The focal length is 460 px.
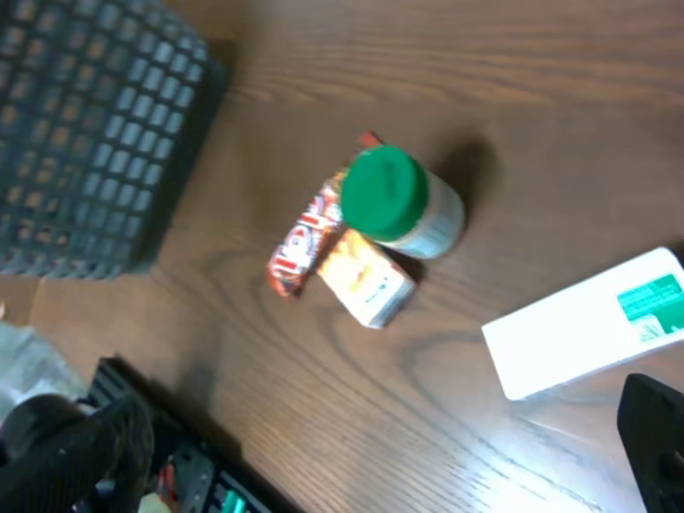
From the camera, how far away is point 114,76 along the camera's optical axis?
1.739ft

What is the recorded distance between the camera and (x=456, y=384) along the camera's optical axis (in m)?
0.340

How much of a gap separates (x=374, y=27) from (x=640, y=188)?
1.050 ft

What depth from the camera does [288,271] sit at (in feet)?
1.485

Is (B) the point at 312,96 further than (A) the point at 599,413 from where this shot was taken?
Yes

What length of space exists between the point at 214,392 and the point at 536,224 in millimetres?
378

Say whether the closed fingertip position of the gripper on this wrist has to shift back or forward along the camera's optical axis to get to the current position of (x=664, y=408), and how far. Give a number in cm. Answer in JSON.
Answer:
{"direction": "back", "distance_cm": 1.9}

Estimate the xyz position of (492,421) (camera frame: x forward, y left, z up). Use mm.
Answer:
(317, -105, -115)

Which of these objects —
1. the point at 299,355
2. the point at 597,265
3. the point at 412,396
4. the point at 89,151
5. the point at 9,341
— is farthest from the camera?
the point at 9,341

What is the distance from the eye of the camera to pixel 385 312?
0.377 m

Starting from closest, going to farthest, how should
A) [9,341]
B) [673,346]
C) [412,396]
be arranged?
[673,346]
[412,396]
[9,341]

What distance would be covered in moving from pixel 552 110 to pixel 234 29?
0.499 meters

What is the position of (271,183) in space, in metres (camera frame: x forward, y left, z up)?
(0.533, 0.079, 0.084)

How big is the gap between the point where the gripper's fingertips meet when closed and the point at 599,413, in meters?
0.246

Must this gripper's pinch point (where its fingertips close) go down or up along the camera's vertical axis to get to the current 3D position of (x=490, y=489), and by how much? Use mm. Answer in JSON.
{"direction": "down", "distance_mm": 124}

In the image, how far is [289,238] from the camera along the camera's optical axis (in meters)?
0.454

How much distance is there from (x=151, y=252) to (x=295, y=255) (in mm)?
291

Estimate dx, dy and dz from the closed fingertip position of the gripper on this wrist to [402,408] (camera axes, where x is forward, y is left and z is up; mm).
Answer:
(270, -42, -86)

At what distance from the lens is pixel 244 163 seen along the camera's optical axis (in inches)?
22.67

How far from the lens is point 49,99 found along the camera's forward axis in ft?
1.612

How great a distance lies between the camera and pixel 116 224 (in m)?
0.591

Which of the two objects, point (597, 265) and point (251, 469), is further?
point (251, 469)

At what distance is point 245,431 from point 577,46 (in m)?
0.453

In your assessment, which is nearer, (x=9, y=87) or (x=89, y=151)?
(x=9, y=87)

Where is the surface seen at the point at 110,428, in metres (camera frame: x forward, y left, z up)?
(0.085, 0.041, -0.031)

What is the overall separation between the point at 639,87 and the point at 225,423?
476mm

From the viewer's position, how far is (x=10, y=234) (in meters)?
0.513
